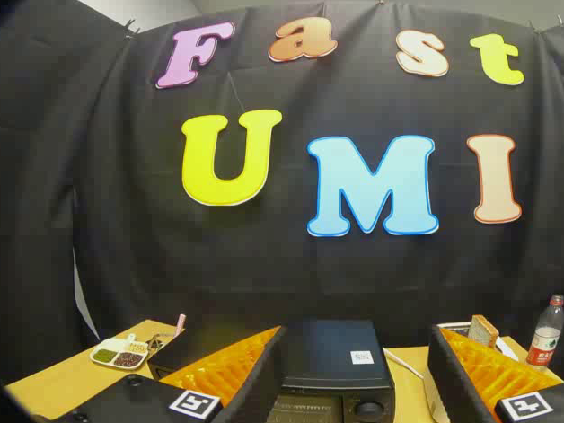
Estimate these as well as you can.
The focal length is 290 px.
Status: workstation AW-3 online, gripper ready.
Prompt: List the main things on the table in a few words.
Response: Sectioned food tray, black appliance, plastic bottle

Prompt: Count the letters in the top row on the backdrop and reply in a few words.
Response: Four letters

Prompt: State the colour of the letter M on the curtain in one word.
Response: Blue

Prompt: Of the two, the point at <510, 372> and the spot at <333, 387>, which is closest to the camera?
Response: The point at <510, 372> sits closer.

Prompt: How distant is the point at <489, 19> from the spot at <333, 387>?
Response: Straight line: 139.6 centimetres.

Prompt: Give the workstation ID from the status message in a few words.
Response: AW-3

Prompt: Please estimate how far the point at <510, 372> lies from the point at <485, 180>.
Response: About 78.5 centimetres.

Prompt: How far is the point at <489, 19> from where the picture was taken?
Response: Somewhere near 66.9 centimetres.

